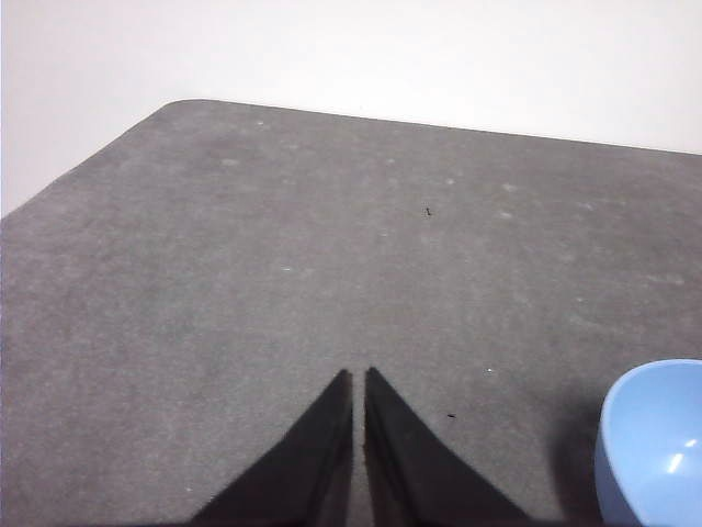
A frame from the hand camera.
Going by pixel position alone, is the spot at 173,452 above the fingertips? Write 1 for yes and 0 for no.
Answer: 0
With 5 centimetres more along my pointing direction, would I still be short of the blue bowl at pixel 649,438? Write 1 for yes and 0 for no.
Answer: 1
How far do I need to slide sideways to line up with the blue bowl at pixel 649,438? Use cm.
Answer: right 14.0 centimetres
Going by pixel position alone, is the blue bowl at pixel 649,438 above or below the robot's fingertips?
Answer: below
